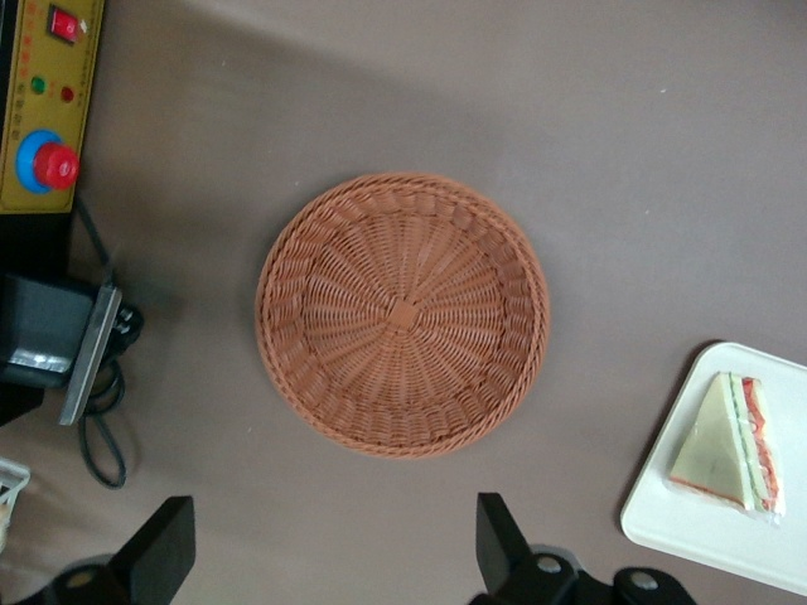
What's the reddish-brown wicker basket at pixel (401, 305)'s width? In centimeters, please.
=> Around 29.1 centimeters
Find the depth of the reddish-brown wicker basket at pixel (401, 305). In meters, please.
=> Around 0.526 meters
